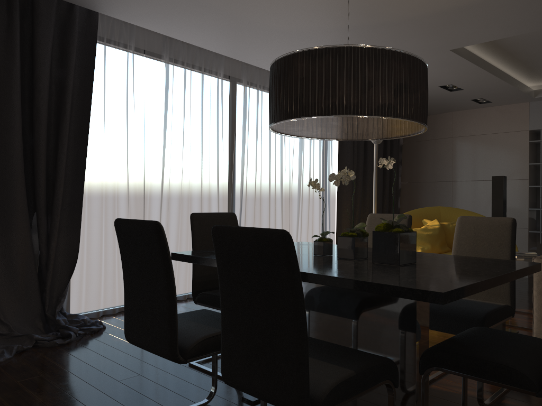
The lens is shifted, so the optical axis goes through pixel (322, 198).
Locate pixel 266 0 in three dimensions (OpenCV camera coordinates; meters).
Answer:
(-0.40, -1.43, 3.38)

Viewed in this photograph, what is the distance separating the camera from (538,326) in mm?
3381

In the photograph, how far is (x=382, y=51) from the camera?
201 centimetres

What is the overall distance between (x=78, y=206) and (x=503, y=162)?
5591 mm

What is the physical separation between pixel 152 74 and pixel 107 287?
2055 millimetres

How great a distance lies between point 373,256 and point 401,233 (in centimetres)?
18

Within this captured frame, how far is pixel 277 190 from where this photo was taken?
6057 mm

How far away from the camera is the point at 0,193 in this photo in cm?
334

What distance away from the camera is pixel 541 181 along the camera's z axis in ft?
21.3

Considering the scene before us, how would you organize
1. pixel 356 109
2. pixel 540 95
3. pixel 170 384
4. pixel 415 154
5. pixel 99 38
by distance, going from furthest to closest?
pixel 415 154 > pixel 540 95 > pixel 99 38 > pixel 170 384 > pixel 356 109

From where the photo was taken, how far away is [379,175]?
748 cm

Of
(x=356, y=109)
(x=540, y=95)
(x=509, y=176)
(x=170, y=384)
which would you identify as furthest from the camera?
(x=509, y=176)

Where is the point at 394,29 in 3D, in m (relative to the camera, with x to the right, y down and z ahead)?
(0.61, -1.42, 3.91)

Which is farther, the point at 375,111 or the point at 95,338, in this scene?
the point at 95,338

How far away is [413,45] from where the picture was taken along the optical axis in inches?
170

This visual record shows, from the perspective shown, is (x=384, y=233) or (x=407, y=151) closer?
(x=384, y=233)

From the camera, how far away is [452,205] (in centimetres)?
736

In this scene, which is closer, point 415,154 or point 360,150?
point 360,150

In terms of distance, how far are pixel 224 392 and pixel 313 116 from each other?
1583mm

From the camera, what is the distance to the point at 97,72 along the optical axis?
13.3 feet

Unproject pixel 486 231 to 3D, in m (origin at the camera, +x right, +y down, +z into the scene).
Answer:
(1.00, 0.20, 2.83)

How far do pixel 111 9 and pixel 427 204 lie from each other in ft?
18.3

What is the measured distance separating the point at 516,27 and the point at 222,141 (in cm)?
316
